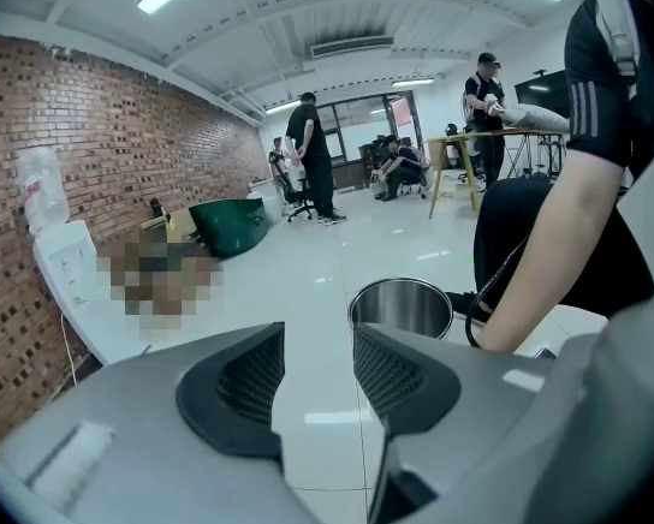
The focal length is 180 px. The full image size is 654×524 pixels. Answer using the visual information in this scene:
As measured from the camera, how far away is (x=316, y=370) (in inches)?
24.55

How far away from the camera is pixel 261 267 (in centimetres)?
150.3

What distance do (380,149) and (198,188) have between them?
11.459 ft

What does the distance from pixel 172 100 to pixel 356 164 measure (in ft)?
12.217

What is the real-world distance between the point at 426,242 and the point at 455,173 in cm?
347.7

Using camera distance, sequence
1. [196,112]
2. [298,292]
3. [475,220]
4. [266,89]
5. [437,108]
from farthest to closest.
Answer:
[437,108]
[266,89]
[196,112]
[475,220]
[298,292]

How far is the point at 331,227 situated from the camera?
6.658 ft

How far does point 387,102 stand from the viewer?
382.9cm

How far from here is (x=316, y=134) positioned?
5.605 ft

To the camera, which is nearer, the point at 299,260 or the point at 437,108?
the point at 299,260

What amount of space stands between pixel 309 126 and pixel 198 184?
159.4 centimetres

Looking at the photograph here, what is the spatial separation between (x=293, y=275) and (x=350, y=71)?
4.487 metres

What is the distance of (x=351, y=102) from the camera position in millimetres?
3839

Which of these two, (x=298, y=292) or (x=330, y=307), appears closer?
(x=330, y=307)

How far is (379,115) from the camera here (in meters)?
4.036

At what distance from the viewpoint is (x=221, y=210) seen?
1.589m

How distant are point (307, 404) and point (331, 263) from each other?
90.9 cm

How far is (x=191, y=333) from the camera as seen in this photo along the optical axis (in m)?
0.892

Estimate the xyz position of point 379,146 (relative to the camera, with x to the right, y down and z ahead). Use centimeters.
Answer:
(115.4, -244.8, 334.6)

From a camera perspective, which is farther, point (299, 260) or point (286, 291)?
point (299, 260)

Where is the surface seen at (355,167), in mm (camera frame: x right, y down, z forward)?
(690, -2210, 3906)

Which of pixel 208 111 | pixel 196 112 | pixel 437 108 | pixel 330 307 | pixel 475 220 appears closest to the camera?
pixel 330 307

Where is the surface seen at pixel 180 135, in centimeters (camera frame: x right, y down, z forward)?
(-181.5, -153.0, 151.9)
